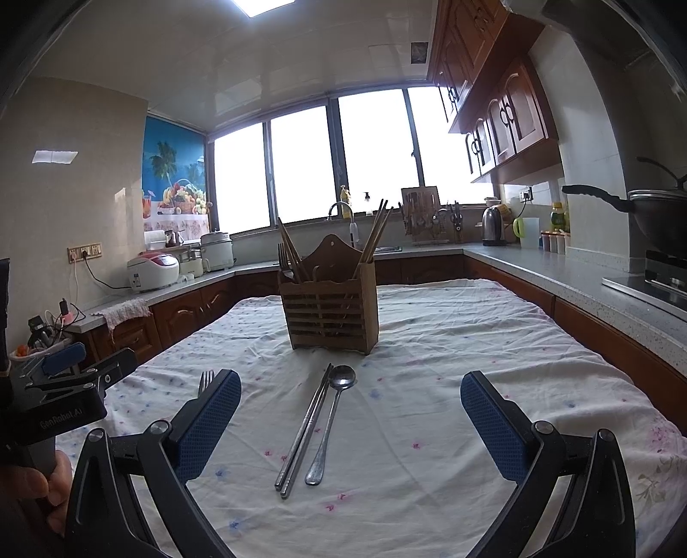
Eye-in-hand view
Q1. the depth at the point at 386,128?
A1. 75.0 in

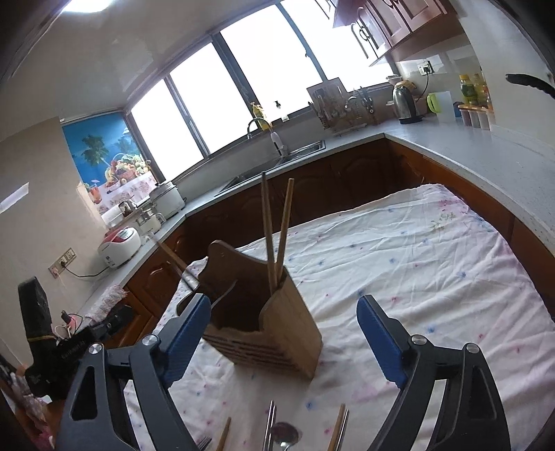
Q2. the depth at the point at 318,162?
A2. 44.2 in

